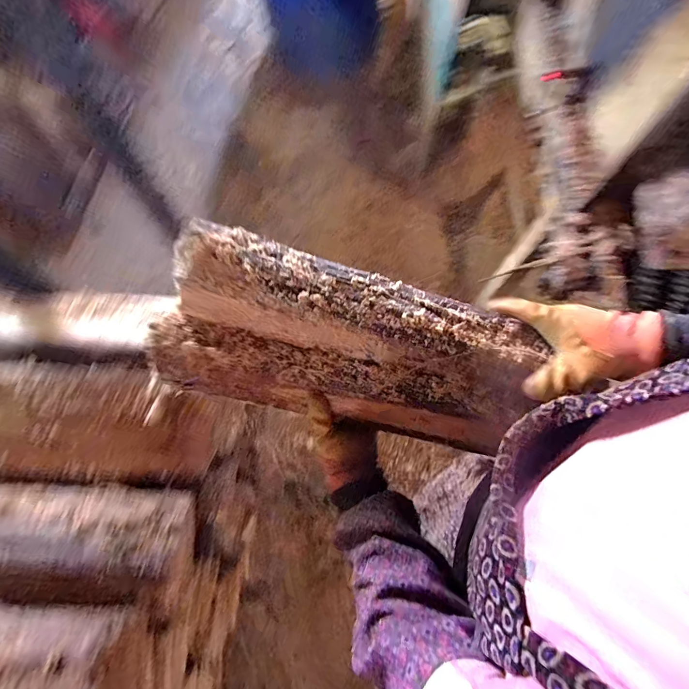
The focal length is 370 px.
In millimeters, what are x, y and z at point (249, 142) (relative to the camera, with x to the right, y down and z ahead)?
(-497, -1058, 1908)

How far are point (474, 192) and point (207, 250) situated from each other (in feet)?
4.977

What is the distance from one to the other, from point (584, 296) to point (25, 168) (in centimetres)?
221.4

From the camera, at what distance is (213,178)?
6.282 ft

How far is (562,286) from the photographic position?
65.4 centimetres

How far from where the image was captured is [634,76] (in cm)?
57.4

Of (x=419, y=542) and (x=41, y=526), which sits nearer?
(x=419, y=542)

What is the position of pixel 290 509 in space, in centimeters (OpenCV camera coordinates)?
(-19.4, 59.5, 131.6)

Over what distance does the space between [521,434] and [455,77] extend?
1.523m

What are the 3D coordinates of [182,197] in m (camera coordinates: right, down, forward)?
(-0.828, -0.754, 1.869)

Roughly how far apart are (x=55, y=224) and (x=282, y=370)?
6.087ft

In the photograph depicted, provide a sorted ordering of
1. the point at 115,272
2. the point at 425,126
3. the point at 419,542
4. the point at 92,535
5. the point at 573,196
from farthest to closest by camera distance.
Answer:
the point at 115,272 → the point at 425,126 → the point at 573,196 → the point at 92,535 → the point at 419,542

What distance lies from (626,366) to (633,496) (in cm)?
18.2

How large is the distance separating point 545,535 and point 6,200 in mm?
2183

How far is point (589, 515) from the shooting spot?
0.733ft

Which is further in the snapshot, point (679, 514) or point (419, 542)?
point (419, 542)

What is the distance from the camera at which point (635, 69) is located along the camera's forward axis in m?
0.576

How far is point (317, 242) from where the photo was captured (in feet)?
5.339

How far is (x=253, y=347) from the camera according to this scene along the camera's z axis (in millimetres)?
420

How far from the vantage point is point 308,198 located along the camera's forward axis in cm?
166.7

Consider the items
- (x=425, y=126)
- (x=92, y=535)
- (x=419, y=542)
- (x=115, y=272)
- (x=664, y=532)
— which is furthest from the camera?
(x=115, y=272)

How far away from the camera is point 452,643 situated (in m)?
0.301

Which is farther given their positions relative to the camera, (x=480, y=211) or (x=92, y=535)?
(x=480, y=211)
